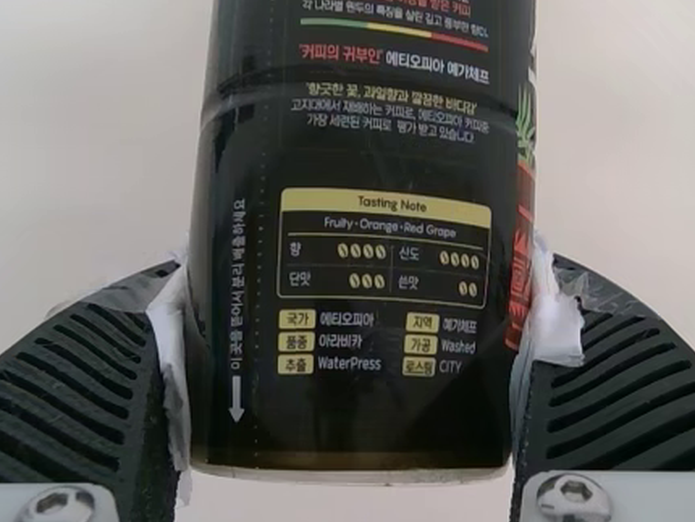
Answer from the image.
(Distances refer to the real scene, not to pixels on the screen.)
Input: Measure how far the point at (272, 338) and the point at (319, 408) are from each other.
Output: 1.2 centimeters.
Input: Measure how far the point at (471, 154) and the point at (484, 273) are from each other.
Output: 1.8 centimeters.
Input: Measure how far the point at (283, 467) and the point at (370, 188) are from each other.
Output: 4.1 centimeters.
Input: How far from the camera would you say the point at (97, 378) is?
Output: 8.9 centimeters.
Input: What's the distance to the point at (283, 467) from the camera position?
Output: 8.8 centimeters.
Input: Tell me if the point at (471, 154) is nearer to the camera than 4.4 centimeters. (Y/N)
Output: N.
